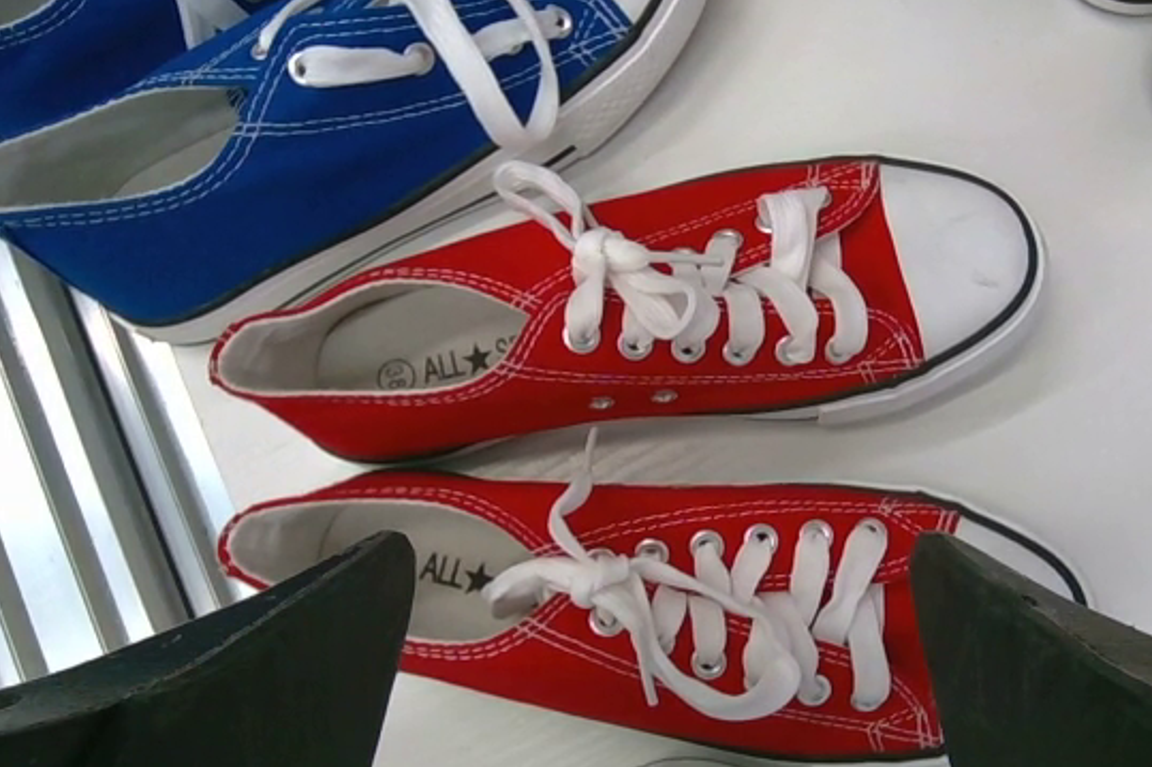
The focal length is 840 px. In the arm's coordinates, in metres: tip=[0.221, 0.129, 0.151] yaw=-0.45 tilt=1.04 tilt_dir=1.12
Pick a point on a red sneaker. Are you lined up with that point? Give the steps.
Red sneaker: at (680, 609)
Where the gripper would land if lowered straight down: (665, 568)
Error right in the picture ~ 0.004 m
Error up in the picture ~ -0.011 m
Picture right, in the arm's axes = (cos(yaw), sin(yaw)) = (cos(-0.45), sin(-0.45)) = (0.900, -0.435)
Picture up, in the arm's axes = (-sin(yaw), cos(yaw)) = (0.435, 0.900)
Move = error right * picture right + error up * picture up = 0.004 * (0.900, -0.435) + (-0.011) * (0.435, 0.900) = (-0.001, -0.012) m
Goal = tip + move = (0.221, 0.129) + (-0.001, -0.012) = (0.220, 0.117) m
Distance to move = sqrt((-0.001)**2 + (-0.012)**2) = 0.012 m
Lined up (within 0.02 m)? 0.012 < 0.02, so yes
